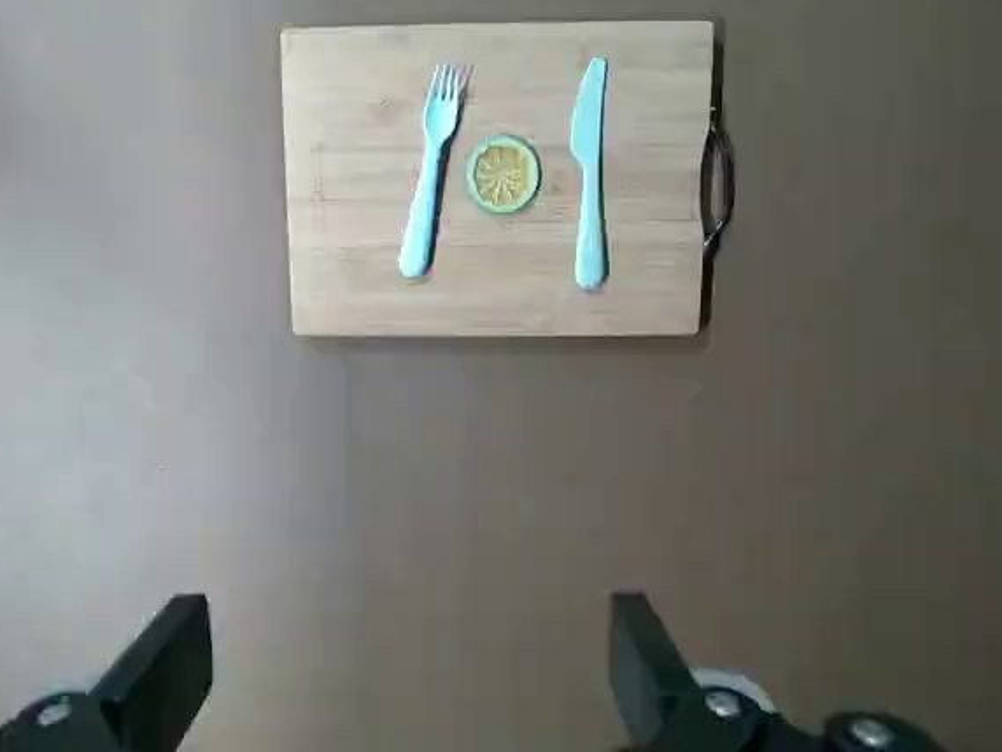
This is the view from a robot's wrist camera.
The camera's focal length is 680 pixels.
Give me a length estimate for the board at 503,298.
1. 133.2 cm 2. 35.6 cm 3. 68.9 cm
2
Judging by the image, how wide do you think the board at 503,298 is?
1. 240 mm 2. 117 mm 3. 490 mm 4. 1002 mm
1
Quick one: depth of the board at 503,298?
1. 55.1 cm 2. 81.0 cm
1
